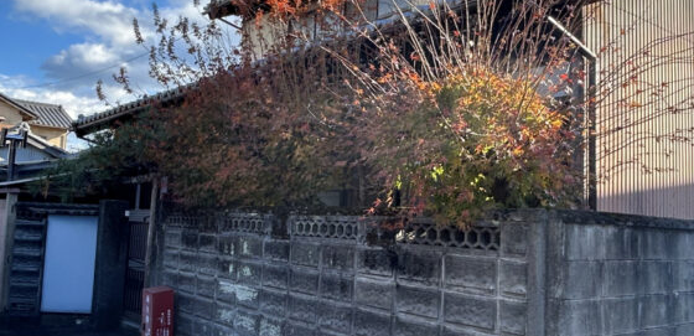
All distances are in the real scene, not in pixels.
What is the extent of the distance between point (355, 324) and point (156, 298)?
3.48m

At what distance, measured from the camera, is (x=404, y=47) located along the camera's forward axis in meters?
7.16

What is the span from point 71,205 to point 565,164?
345 inches

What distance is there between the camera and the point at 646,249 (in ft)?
14.7

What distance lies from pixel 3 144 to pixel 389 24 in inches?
780

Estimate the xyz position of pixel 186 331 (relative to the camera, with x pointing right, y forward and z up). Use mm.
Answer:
(-1933, 7609, -1967)

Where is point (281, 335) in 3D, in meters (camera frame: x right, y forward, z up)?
(-0.62, 6.01, -1.59)

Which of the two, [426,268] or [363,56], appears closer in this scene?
[426,268]

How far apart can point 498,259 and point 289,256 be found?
8.11 feet

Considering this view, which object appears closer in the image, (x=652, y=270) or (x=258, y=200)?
(x=652, y=270)

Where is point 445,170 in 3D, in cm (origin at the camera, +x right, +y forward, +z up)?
(65, 418, -2)

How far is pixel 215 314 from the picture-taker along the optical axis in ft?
23.3

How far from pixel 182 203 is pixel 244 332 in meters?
2.05

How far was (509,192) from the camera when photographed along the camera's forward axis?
4.21 meters

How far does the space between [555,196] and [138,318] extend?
24.9 feet

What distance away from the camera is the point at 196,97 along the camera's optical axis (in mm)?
7358

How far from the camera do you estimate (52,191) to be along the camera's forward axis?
10887mm

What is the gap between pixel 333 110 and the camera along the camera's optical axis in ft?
19.1

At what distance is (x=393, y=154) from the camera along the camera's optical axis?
4.46m

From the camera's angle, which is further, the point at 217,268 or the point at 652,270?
the point at 217,268

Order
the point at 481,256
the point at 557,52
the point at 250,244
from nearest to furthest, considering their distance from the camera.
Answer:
the point at 481,256 → the point at 557,52 → the point at 250,244

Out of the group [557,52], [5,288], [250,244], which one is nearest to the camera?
[557,52]

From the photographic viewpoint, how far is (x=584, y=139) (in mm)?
5134
